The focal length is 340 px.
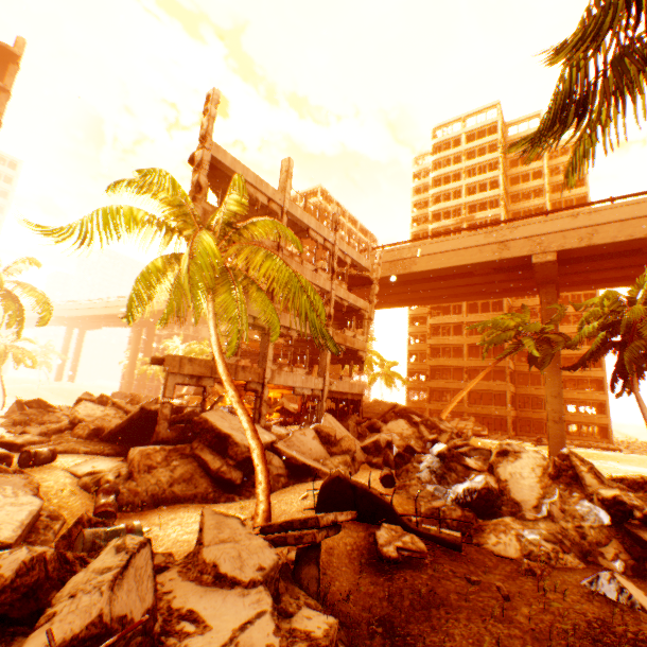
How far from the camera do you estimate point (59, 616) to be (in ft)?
9.39

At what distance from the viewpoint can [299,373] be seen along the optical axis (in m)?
18.4

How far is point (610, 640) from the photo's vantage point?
217 inches

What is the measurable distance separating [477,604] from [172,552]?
19.0ft

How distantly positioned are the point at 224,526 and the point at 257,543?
0.65 meters

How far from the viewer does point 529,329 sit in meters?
23.6

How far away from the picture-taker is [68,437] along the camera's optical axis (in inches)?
545

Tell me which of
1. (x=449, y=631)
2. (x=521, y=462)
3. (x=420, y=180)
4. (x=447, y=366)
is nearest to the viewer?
(x=449, y=631)

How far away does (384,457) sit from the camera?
15.6 m

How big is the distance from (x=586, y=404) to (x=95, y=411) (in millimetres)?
73796

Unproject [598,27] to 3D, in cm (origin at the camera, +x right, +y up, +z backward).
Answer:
(348, 376, -439)

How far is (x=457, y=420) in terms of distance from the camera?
42.7 metres

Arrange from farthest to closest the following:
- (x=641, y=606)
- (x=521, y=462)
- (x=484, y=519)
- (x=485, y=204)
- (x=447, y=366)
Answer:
(x=485, y=204)
(x=447, y=366)
(x=521, y=462)
(x=484, y=519)
(x=641, y=606)

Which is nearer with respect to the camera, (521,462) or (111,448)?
(521,462)

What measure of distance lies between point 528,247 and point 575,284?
10.4 metres

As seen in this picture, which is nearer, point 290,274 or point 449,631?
point 449,631

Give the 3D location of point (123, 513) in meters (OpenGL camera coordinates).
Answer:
(-5.37, -5.10, -8.98)

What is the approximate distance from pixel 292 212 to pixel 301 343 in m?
10.1

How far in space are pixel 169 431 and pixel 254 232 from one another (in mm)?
8018

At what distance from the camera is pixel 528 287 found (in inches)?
1439

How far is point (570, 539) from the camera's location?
8.47m

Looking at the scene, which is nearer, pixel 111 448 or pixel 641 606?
pixel 641 606

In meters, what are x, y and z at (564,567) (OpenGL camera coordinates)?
(5.37, -5.44, -7.64)
